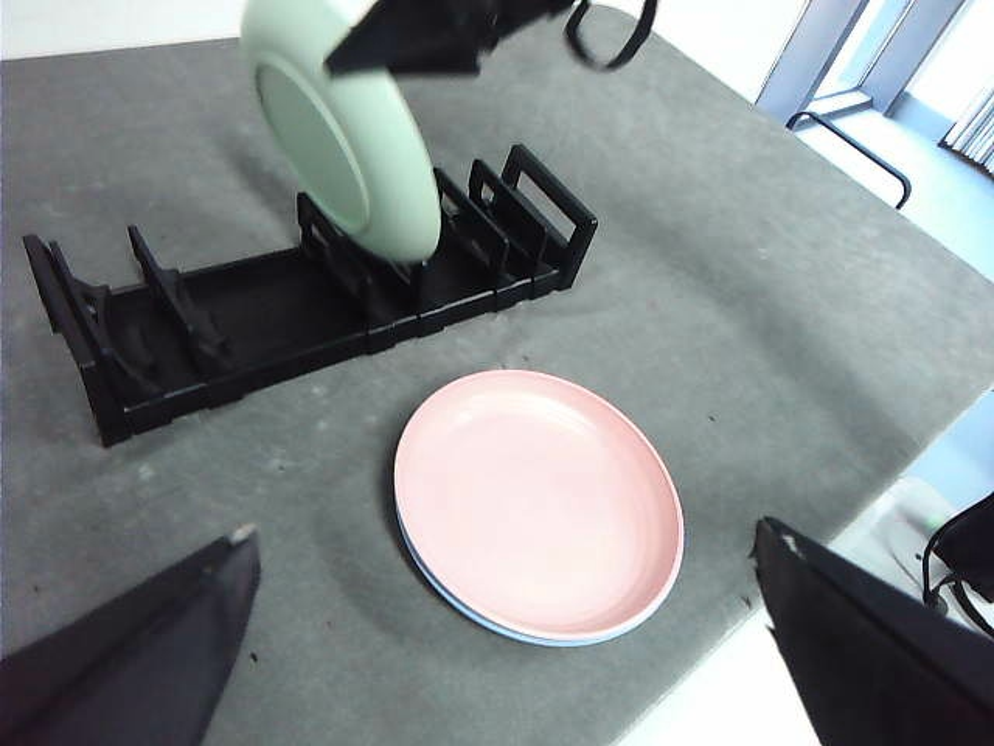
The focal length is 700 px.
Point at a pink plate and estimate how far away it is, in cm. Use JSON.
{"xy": [539, 505], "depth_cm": 48.6}
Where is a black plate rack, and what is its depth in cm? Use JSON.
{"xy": [174, 345], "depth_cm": 50.1}
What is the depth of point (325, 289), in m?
0.574
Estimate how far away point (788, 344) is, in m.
0.686
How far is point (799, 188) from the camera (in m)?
0.891
